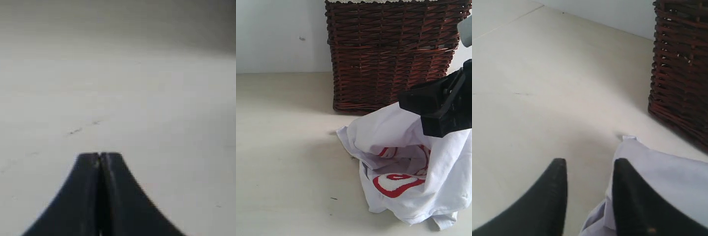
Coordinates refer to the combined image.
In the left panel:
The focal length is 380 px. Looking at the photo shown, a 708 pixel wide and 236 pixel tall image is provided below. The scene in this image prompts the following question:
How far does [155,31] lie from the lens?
54.8 centimetres

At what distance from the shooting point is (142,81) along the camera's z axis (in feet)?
1.477

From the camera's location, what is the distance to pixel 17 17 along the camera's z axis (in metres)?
0.567

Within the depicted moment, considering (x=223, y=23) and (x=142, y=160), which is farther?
(x=223, y=23)

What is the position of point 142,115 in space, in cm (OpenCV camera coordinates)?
(2.6, -0.3, 40.3)

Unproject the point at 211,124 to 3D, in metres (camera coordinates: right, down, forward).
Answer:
(0.095, 0.006, 0.398)

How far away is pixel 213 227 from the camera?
12.11 inches

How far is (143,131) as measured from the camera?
38.5 centimetres

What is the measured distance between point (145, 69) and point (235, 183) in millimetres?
186

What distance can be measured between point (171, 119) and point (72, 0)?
0.327 meters

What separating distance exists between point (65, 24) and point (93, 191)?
1.617 feet

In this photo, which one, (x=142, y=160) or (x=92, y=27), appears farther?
(x=92, y=27)

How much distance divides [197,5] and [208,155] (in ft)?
1.117

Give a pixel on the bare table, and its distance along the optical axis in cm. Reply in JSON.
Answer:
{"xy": [6, 66], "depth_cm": 46.5}

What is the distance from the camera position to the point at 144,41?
0.526 metres

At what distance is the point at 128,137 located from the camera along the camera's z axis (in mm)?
379

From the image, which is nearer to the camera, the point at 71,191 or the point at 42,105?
the point at 71,191

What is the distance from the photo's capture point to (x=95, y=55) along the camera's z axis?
493mm
